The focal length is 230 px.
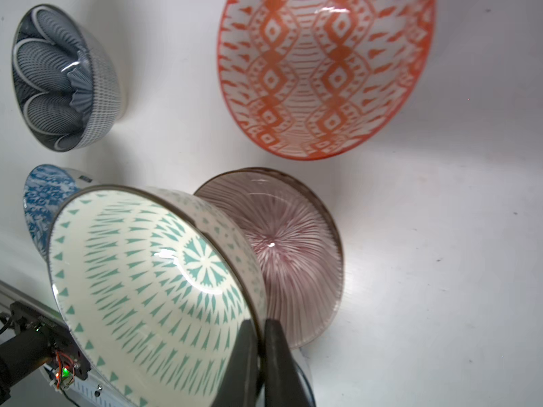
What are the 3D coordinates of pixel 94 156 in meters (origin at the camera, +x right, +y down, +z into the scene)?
(-0.217, -0.054, 0.263)

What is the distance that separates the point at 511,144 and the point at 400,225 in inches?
3.10

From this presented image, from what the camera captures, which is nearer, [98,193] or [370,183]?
[98,193]

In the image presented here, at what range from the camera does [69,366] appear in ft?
1.159

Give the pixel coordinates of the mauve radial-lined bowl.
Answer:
(295, 247)

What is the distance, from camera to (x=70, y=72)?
223 millimetres

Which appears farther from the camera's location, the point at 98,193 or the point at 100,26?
the point at 100,26

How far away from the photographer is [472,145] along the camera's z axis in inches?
6.41

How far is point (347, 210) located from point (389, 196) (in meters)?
0.031

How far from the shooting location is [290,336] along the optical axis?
16.4 centimetres

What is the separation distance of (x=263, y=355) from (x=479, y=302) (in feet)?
0.616

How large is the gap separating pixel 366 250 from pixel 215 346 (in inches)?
5.30

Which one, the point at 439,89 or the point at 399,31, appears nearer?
the point at 399,31

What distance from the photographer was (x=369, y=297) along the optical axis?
202 millimetres

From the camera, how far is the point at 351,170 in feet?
0.611

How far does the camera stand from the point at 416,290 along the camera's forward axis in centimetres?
19.1

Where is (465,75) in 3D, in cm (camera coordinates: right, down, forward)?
(12.5, -7.7, 15.7)

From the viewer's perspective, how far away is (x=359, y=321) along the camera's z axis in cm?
20.9
